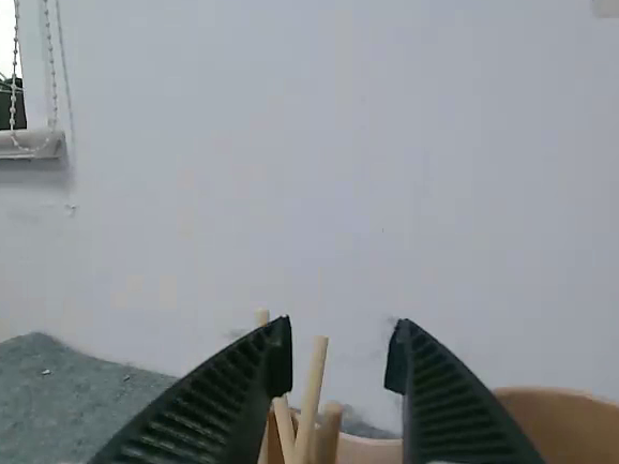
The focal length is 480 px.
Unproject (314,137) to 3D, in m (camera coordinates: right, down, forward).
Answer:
(0.004, -0.077, 0.392)

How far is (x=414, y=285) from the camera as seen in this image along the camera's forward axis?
37.9 cm

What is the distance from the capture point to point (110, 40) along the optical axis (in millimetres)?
467

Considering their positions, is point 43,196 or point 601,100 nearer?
point 601,100

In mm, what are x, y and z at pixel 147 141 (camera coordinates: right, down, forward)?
(-155, -86, 471)

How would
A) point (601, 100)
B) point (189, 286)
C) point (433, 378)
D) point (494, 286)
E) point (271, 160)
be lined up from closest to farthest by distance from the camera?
point (433, 378) → point (601, 100) → point (494, 286) → point (271, 160) → point (189, 286)

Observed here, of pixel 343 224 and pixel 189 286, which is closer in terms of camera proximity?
pixel 343 224

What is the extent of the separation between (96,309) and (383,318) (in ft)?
1.095

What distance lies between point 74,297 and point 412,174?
41.5 centimetres

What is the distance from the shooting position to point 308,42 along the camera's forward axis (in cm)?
37.9

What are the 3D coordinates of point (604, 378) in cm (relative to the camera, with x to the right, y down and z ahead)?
(20.8, 10.4, 33.4)

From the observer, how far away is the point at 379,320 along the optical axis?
1.309 feet

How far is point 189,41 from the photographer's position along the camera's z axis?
42.8 centimetres

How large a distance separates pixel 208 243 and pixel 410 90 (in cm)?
23.3

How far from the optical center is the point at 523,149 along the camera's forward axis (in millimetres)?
325

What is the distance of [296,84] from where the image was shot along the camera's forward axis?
39.0 centimetres

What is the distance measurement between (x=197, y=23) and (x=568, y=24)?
0.290 meters

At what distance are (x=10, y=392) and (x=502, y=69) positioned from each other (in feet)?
1.754

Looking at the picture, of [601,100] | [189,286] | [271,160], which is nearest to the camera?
[601,100]

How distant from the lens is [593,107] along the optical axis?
0.992 ft

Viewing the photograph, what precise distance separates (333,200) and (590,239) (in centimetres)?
18.8

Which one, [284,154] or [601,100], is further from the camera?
[284,154]

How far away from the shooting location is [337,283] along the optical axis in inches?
16.11
